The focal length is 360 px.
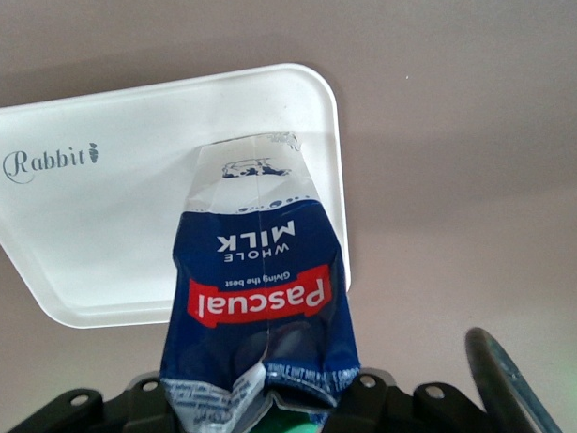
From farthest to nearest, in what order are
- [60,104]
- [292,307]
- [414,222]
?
[414,222]
[60,104]
[292,307]

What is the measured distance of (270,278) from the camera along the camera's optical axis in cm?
11.8

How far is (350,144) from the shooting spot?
0.912 feet

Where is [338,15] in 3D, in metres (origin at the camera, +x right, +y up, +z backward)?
(0.033, 0.131, -0.236)

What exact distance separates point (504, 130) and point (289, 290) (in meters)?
0.237

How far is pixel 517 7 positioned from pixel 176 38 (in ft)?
0.732

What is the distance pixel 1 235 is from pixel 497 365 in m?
0.374

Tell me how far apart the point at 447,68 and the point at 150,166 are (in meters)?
0.230

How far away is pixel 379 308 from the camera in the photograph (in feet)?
1.180

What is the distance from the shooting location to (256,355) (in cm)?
9.9

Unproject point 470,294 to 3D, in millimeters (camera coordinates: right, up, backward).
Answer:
(174, -75, -344)

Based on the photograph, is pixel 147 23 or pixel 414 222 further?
pixel 414 222

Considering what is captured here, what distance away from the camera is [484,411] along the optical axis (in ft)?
0.314

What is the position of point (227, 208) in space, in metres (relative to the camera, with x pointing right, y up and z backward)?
(-0.025, 0.003, -0.148)

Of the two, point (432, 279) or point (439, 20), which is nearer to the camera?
point (439, 20)

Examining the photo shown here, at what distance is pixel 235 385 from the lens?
0.096 metres

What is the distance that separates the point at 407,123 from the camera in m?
0.268

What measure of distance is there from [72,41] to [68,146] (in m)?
0.076

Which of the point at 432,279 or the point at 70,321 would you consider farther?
the point at 70,321

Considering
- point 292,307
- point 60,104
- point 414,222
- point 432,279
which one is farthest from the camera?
point 432,279

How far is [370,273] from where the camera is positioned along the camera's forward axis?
0.339 meters

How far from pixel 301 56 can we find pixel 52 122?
0.192 metres

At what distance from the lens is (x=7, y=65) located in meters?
0.262
